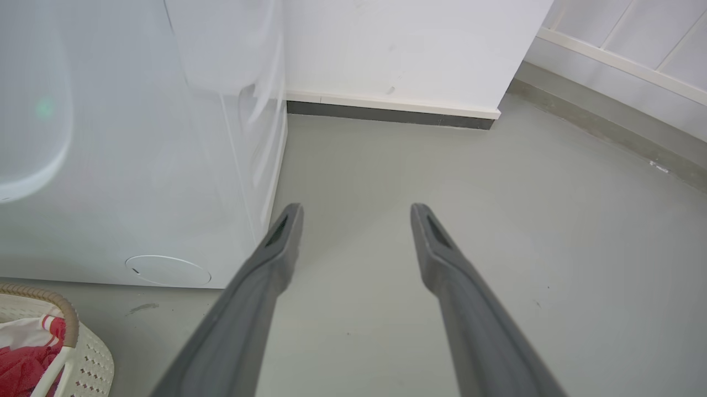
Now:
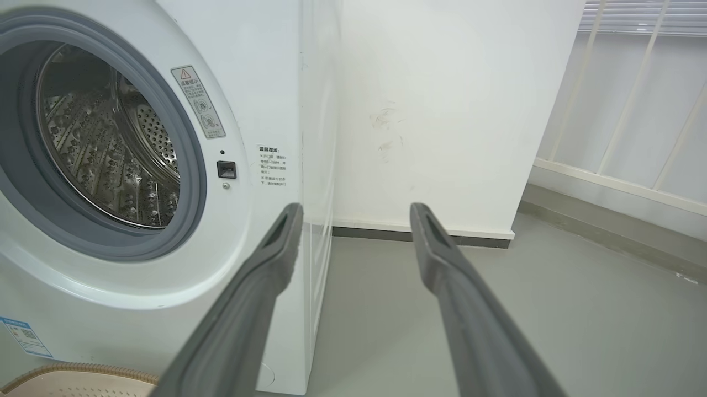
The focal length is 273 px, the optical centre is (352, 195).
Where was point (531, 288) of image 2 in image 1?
[509, 172]
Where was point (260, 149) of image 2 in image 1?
out of view
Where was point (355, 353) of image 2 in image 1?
[315, 242]
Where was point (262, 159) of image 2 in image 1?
out of view
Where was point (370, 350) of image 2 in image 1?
[332, 239]
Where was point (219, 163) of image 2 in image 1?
out of view
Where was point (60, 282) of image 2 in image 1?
out of view
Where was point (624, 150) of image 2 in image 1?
[638, 20]
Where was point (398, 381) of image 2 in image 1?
[362, 269]
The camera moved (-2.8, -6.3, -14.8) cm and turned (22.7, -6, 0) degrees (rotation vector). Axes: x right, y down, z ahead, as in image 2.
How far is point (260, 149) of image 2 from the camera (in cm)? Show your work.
Same point in image 1: out of view, so can't triangulate
Depth by eye ≈ 31.4 cm
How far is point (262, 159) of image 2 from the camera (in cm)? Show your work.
Same point in image 1: out of view, so can't triangulate
Depth by eye ≈ 31.9 cm
